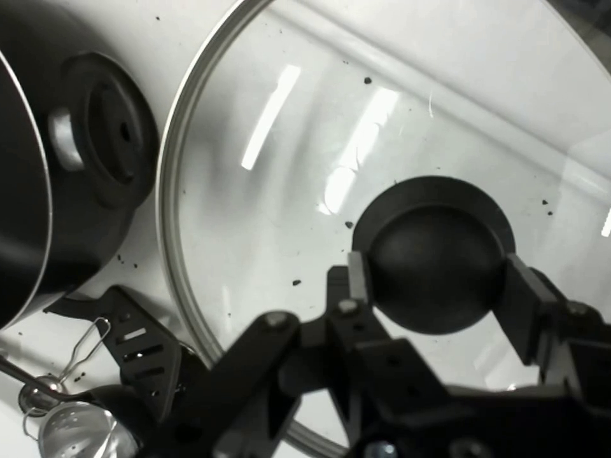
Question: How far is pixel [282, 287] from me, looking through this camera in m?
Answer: 0.36

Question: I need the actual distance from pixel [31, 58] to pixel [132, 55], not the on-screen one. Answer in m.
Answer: 0.09

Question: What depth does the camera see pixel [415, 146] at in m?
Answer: 0.30

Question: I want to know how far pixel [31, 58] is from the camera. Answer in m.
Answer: 0.26

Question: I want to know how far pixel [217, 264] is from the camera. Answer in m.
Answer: 0.37

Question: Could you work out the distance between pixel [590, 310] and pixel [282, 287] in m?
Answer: 0.26

